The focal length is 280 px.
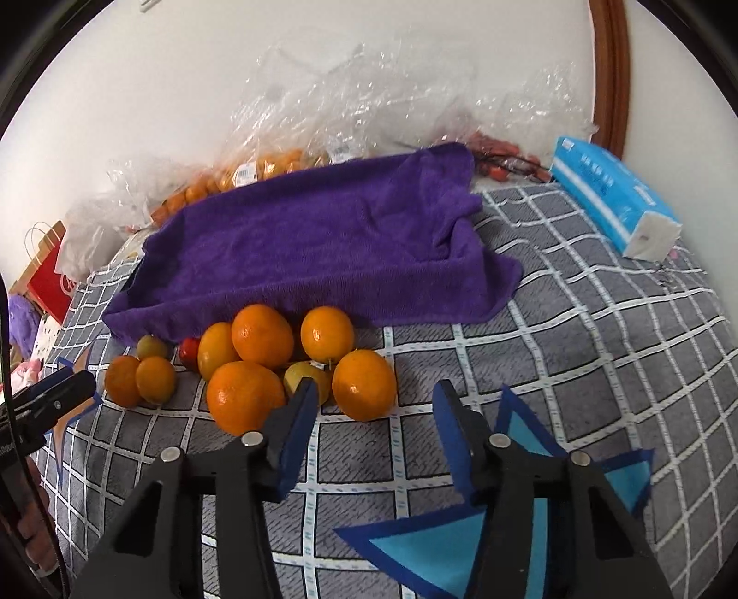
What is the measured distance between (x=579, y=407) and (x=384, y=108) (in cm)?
35.3

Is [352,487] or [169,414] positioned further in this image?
[169,414]

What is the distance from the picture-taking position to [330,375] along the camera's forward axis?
0.152 m

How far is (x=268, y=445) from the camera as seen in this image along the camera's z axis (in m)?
0.073

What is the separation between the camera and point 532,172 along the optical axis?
291 mm

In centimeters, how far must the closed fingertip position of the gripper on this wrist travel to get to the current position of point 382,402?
0.6

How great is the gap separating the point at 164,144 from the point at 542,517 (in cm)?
73.1

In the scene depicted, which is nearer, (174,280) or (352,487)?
(352,487)

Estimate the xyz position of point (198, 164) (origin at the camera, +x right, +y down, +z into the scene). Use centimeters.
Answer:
(-33.4, -28.5, 40.6)

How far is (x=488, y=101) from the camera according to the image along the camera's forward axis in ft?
1.055

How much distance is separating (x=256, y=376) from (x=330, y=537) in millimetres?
85

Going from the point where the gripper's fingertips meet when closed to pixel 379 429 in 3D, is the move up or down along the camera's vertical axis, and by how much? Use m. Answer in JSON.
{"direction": "down", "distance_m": 0.021}

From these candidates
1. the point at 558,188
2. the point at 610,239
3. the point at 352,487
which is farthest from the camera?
the point at 558,188

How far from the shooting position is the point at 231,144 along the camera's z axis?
1.176 ft

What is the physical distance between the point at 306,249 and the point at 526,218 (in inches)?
8.22

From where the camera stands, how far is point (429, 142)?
31.3 centimetres

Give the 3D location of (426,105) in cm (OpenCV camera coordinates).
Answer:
(6.3, -25.0, 26.9)

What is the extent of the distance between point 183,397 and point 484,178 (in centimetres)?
38.2

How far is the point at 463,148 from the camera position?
284 mm

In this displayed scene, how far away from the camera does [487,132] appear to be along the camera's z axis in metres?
0.328

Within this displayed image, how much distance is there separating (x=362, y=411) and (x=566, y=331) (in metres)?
0.129

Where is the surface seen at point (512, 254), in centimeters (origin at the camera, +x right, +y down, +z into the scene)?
(10.6, -4.6, 19.7)

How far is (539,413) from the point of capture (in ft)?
0.406

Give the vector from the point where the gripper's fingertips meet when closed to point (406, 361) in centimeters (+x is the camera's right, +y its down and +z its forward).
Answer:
(1.7, -1.0, 2.9)

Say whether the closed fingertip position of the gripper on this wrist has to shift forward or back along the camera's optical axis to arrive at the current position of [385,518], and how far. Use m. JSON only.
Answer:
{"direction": "back", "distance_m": 0.027}

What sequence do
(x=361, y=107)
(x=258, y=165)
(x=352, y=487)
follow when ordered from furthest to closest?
(x=258, y=165)
(x=361, y=107)
(x=352, y=487)
